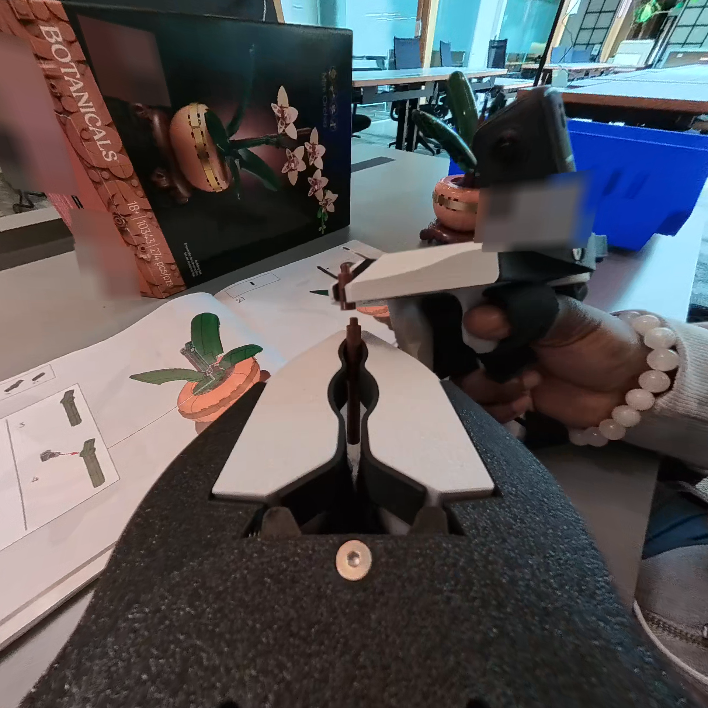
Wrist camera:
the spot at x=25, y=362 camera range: 9.0 in
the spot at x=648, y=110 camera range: 47.3 in
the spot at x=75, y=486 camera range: 6.4 in
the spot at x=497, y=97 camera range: 141.0 in
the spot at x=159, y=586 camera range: 1.8 in
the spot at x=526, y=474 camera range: 2.6 in
